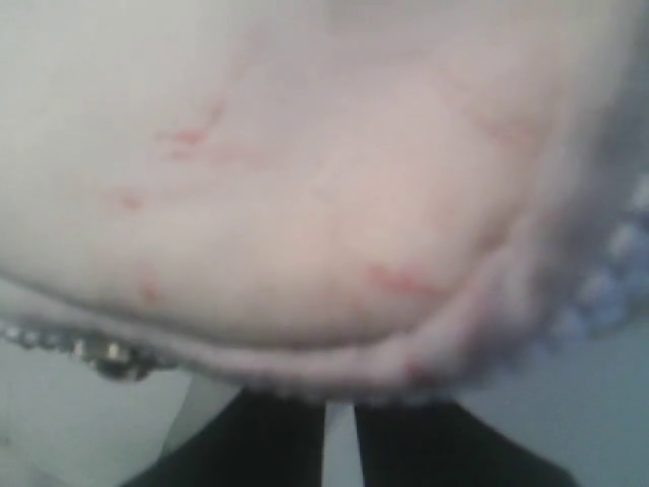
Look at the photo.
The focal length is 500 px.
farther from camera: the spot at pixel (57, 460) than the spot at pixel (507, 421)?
yes
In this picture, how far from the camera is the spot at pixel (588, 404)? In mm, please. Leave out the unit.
121
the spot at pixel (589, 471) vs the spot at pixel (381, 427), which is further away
spot at pixel (589, 471)
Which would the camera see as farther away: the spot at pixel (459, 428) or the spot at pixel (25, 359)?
spot at pixel (25, 359)
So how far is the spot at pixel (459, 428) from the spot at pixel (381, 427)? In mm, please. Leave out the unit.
10
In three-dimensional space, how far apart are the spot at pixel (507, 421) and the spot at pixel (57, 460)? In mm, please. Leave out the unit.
155
